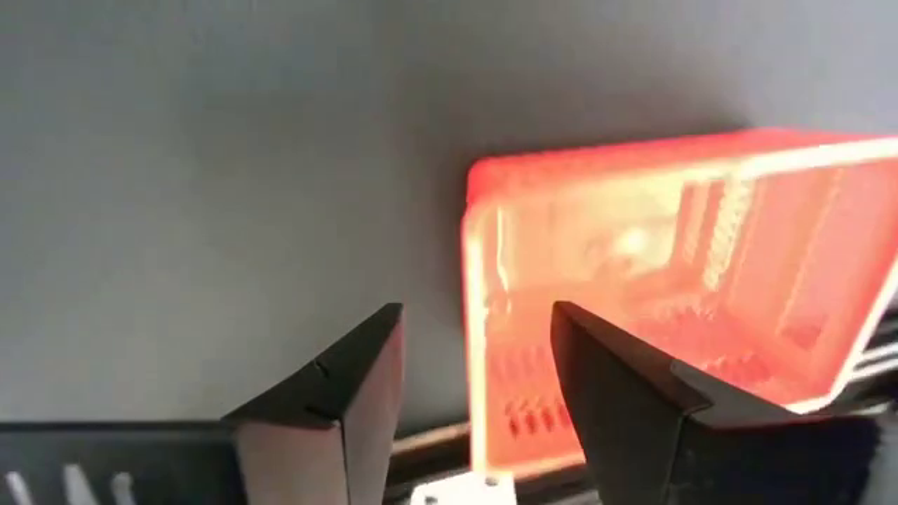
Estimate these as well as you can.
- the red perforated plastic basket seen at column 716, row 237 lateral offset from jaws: right 10.4cm
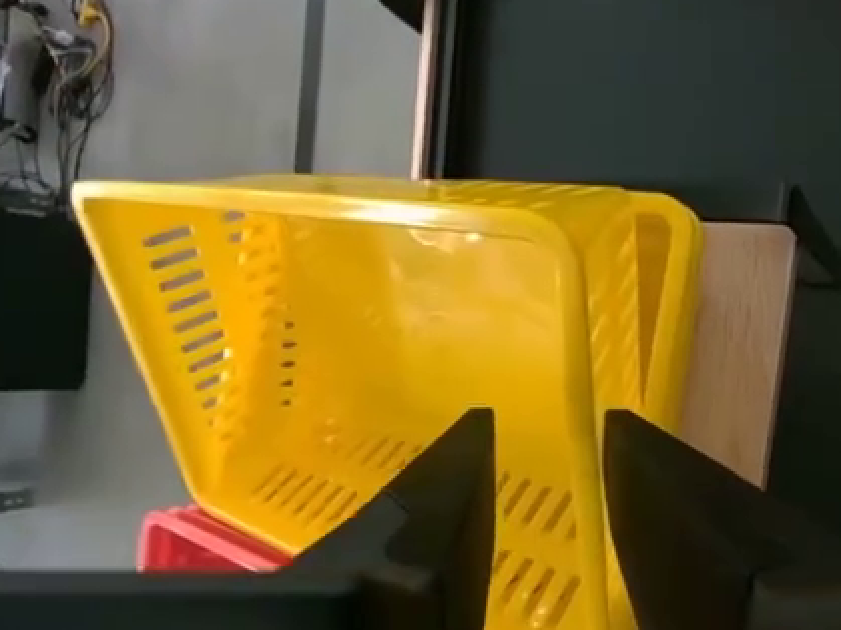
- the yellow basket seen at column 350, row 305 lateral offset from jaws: left 6.3cm
